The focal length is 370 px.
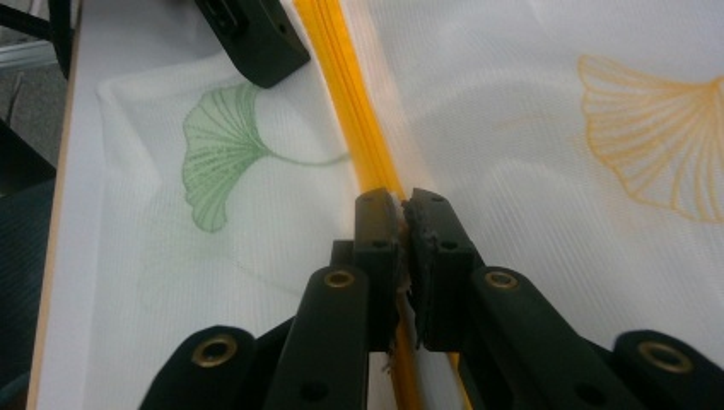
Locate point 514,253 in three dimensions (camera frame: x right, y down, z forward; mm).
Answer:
(45, 15, 110)

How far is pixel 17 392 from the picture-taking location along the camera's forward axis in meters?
0.15

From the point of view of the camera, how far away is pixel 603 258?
4.45 inches

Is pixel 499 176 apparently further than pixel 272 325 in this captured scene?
Yes

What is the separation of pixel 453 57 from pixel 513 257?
84 mm

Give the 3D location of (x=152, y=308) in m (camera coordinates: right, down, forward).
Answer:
(-0.064, 0.032, 0.113)

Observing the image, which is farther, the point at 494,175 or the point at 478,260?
the point at 494,175

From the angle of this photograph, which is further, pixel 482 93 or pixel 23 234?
pixel 23 234

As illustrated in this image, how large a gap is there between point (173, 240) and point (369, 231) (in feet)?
0.25

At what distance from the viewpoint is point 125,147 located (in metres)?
0.14

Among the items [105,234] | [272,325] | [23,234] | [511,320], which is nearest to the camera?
[511,320]

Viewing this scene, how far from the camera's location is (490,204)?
0.12 meters

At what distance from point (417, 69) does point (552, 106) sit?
5.3cm

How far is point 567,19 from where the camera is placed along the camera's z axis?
0.505 ft

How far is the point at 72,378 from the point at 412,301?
0.10 meters

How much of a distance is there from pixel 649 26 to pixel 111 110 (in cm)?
21.9

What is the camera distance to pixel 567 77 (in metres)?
0.14

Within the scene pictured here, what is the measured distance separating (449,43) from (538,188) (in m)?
0.07

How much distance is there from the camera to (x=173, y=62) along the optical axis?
0.15 metres

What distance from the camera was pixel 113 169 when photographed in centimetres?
13.3

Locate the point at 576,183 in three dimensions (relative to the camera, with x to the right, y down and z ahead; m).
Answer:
(0.072, -0.007, 0.124)

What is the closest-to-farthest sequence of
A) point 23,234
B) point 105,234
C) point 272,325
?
1. point 272,325
2. point 105,234
3. point 23,234

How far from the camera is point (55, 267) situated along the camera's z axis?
0.393 ft
